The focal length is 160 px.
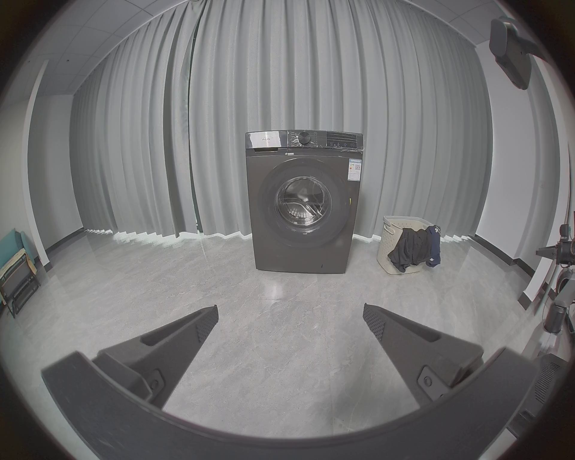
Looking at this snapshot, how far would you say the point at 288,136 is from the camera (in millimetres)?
682

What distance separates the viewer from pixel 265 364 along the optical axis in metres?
0.486

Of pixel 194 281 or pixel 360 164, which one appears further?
pixel 194 281

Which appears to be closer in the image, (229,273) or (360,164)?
(360,164)

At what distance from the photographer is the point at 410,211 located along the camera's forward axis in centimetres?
130.6

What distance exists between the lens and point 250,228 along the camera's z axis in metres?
1.457

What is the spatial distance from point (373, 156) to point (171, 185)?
5.992 ft

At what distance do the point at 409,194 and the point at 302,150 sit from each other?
1216mm

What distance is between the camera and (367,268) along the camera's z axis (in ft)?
3.380

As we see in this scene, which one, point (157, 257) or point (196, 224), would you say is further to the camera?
point (196, 224)

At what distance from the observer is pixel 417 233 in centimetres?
78.5

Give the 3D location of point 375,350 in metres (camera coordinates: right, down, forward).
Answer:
(0.378, 0.515, 0.502)

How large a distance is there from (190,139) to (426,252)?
200.7 centimetres

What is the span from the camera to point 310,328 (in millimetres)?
637

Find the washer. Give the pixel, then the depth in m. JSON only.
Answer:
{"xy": [301, 204], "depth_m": 0.819}

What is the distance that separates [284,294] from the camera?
839 mm

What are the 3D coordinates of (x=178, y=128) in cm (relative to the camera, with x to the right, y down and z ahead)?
(-95.8, -89.1, 104.3)

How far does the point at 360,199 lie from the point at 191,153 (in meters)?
1.595
